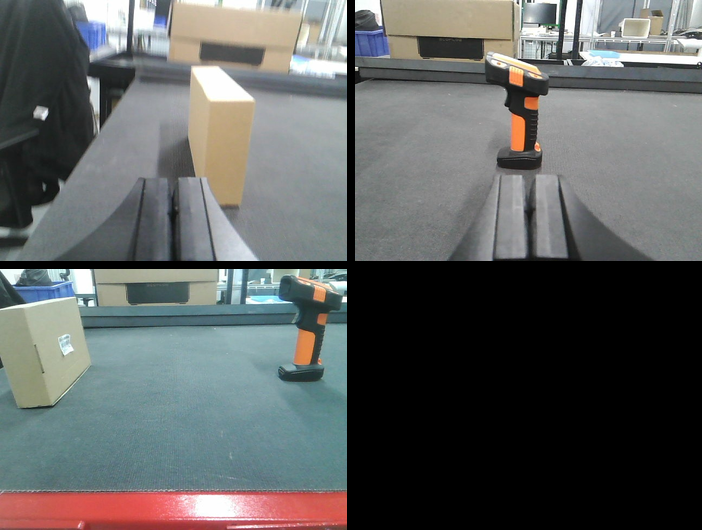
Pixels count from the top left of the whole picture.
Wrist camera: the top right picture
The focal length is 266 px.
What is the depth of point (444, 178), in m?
0.413
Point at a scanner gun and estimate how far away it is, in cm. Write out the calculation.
Position in the image: (520, 113)
Edges: (516, 59), (516, 169)
Size in pixels = 169 - 59 = 110 px
Real size ≈ 17.7 cm
Depth = focal length · real size / size in pixels = 266 · 17.7 / 110 = 42.8 cm
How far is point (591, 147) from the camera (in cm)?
53.5
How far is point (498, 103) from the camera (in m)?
0.800
